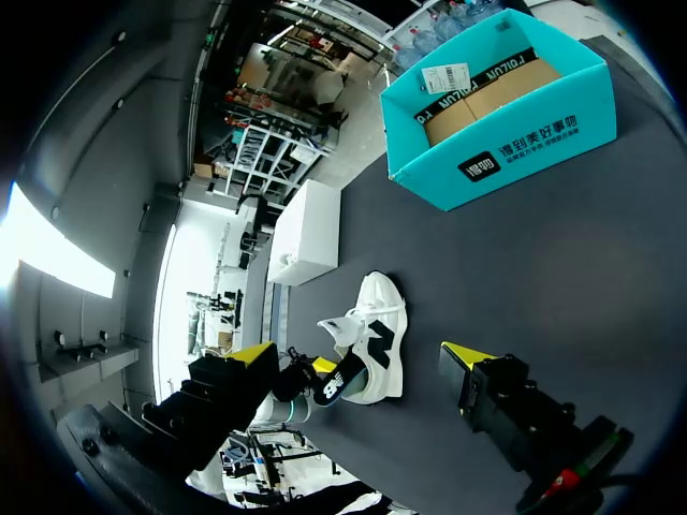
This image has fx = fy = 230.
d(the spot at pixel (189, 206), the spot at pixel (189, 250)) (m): 0.98
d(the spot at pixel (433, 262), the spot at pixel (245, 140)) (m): 3.68
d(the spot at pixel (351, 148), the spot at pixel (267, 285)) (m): 2.13
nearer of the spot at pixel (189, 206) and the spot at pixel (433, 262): spot at pixel (433, 262)
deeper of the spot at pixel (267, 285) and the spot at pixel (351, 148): spot at pixel (351, 148)
